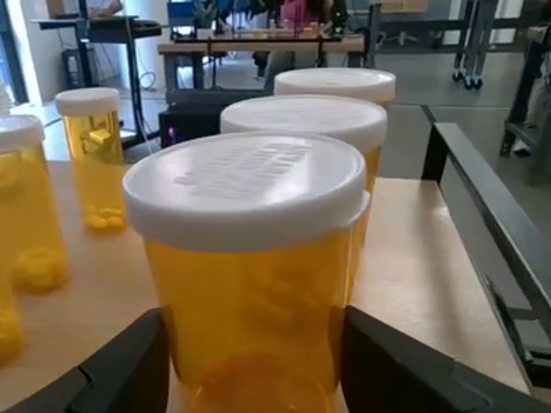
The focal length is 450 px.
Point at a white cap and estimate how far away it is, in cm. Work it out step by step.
Position in the image: (240, 192)
Opposite edges: (125, 195), (364, 188)
Apparent size = sqrt((364 - 125)^2 + (195 - 188)^2) = 239 px
Real size ≈ 4.3 cm
Distance = focal length * real size / apparent size = 450 * 4.3 / 239 = 8.1 cm
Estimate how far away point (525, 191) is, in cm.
250.9
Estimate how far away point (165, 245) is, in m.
0.079
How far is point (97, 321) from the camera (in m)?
0.152
